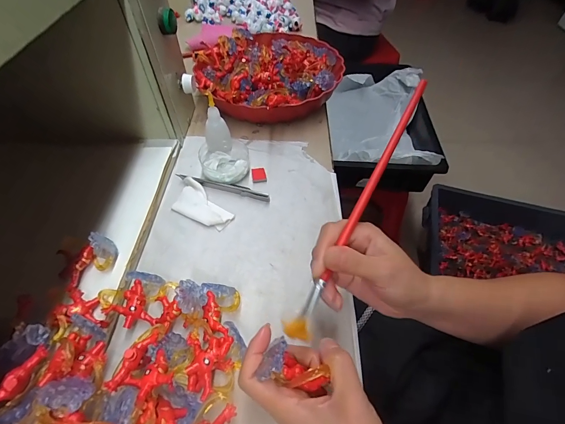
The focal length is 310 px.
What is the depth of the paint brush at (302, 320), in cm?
25.0
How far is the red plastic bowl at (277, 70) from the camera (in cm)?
51.4
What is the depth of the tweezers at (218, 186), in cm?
39.7
